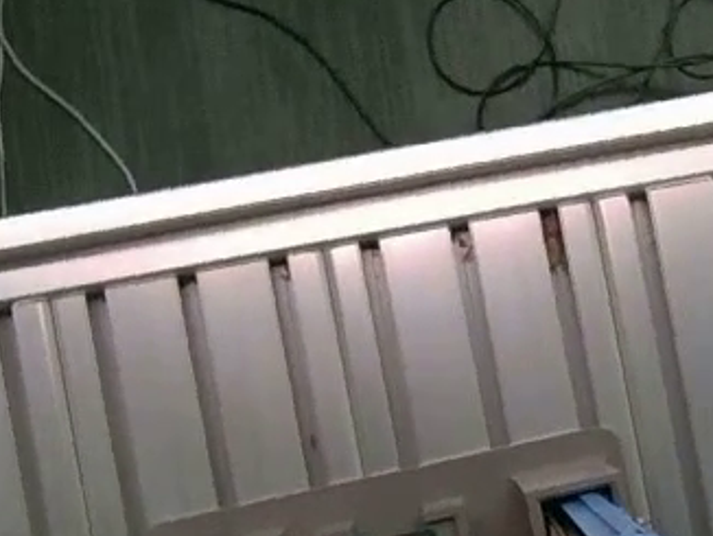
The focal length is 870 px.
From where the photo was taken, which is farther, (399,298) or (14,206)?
(14,206)

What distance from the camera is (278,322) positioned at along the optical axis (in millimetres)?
385

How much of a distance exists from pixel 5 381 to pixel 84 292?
52mm

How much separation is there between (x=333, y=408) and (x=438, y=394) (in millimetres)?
46

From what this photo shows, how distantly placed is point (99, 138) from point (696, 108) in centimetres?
104.3

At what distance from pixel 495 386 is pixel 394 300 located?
0.189 feet

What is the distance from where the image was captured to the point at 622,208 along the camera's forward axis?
37.5 cm

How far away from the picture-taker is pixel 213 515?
0.369 meters

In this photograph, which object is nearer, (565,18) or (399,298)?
(399,298)

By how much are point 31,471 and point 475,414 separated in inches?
7.59

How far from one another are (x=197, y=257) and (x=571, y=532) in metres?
0.199

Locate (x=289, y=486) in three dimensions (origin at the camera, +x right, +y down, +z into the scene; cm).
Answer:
(-2.8, 9.4, 37.5)

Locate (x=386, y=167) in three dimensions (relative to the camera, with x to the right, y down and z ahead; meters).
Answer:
(0.014, -0.043, 0.386)

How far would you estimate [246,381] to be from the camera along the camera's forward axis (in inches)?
15.08

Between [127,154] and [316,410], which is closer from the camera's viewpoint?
[316,410]

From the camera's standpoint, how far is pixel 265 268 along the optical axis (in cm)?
38.8

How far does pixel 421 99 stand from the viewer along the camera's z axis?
1.245 meters

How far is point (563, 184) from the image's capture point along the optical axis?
378 millimetres

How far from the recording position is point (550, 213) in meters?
0.382

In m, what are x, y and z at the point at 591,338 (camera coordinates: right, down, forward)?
(0.103, 0.030, 0.370)

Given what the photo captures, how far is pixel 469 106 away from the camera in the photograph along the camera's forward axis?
123.8 centimetres
